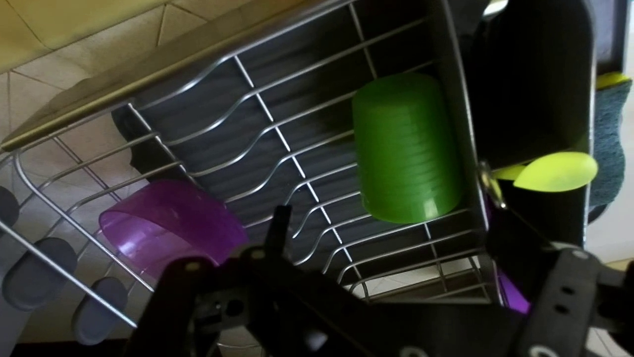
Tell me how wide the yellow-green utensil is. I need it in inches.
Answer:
Roughly 0.7 in.
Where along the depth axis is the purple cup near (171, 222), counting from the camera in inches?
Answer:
It's 9.8 in away.
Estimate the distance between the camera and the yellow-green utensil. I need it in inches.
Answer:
7.1 in, roughly.
